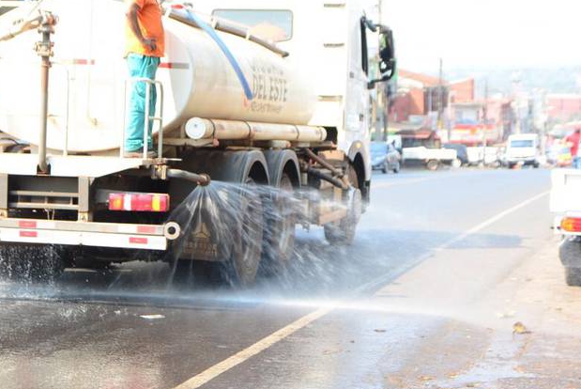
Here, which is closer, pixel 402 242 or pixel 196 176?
pixel 196 176

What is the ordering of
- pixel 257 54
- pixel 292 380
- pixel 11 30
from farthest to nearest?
1. pixel 257 54
2. pixel 11 30
3. pixel 292 380

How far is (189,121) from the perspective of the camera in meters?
8.90

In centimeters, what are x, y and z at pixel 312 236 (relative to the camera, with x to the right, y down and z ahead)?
(30, 58, 1531)

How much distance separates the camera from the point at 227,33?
1037cm

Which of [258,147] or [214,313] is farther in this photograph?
[258,147]

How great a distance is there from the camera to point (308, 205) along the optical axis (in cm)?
1201

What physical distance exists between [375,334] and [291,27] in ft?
20.2

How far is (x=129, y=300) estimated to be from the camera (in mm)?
9113

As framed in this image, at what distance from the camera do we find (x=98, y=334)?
24.9 ft

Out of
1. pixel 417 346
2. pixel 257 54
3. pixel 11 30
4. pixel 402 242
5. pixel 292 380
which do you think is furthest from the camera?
pixel 402 242

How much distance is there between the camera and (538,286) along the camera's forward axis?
10795 millimetres

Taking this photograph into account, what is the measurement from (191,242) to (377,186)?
20.3m

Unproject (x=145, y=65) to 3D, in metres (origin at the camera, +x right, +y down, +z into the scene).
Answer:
(-1.12, -1.00, 8.44)

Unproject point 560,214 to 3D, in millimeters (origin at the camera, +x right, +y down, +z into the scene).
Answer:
(2495, 186, 10101)

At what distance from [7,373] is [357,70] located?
8.52 metres

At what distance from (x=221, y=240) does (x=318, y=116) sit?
14.8 ft

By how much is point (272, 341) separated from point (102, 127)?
2.52 m

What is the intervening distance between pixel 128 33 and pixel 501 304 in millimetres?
3988

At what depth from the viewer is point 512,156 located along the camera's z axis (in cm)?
7261

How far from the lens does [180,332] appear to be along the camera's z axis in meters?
7.78

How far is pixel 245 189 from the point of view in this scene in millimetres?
9735

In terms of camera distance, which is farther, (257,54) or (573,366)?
(257,54)
